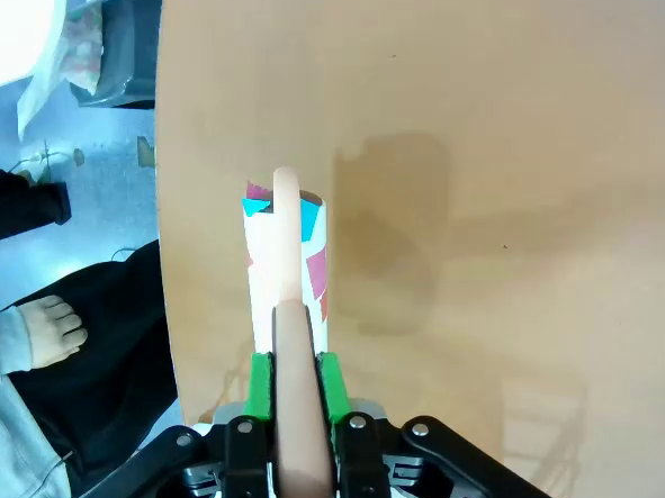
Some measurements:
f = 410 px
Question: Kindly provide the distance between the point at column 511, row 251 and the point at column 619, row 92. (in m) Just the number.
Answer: 0.126

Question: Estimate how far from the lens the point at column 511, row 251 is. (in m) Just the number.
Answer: 0.250

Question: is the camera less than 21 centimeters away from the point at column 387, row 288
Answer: no

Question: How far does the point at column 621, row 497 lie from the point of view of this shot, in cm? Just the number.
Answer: 27.2

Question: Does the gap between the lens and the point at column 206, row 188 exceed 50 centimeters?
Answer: no

